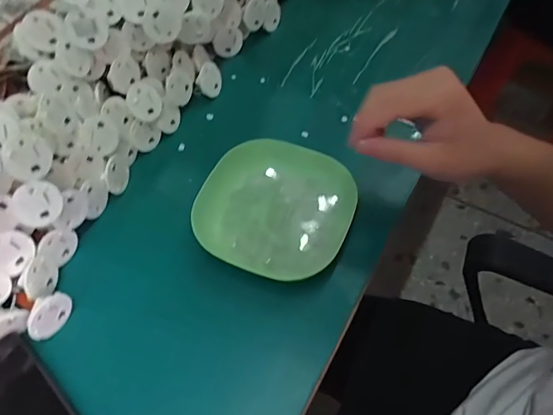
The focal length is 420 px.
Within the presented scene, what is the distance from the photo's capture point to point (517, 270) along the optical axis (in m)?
0.575

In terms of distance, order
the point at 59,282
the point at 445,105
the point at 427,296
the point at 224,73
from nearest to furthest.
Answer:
the point at 445,105 < the point at 59,282 < the point at 224,73 < the point at 427,296

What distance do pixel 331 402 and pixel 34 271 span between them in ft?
1.351

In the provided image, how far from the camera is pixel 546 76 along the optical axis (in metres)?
1.273

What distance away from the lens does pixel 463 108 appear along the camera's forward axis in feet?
1.029

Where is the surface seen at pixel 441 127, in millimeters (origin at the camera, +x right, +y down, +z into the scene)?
(124, -60, 318)

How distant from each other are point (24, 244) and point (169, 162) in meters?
0.165

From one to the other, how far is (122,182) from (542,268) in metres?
0.540

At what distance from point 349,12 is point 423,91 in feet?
1.271

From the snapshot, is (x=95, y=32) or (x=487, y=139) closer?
(x=487, y=139)

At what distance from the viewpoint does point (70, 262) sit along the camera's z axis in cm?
39.5

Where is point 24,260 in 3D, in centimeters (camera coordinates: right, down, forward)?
(-21.3, 4.4, 35.7)

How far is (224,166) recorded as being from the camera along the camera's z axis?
43.5 cm

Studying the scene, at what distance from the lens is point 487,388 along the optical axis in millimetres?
479

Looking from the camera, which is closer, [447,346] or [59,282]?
[59,282]

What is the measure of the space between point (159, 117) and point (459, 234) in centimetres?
104.0

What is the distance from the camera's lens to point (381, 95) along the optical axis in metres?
0.334

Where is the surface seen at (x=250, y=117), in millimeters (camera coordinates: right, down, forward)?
(-31, -109, 510)

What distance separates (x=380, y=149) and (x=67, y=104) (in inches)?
11.23

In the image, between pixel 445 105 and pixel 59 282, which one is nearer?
pixel 445 105

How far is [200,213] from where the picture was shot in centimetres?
39.6

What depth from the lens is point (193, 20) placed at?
0.452 meters

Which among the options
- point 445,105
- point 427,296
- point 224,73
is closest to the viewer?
point 445,105
